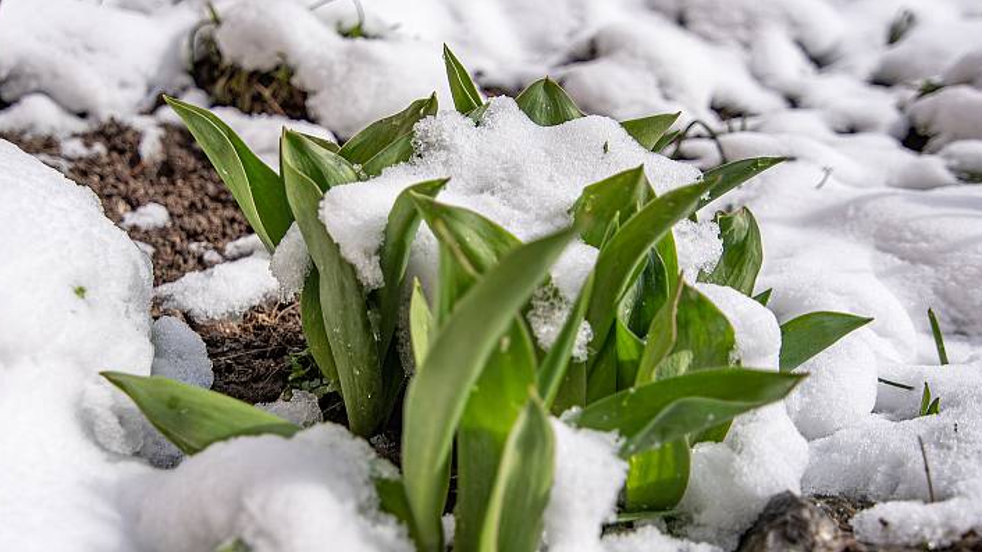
Input: Depth of the broad green leaf at (461, 378) from the viewer?
Output: approximately 38.3 centimetres
